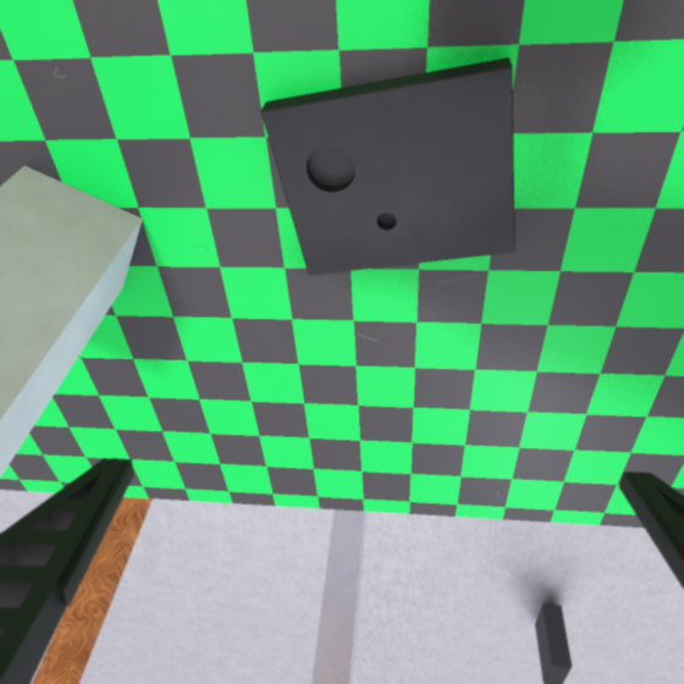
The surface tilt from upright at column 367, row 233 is 90 degrees.
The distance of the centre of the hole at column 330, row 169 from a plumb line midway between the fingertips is 2.8 centimetres.
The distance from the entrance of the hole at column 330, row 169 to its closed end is 0.6 centimetres.
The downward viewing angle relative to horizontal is 48 degrees.
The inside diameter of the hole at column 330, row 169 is 2.0 centimetres.
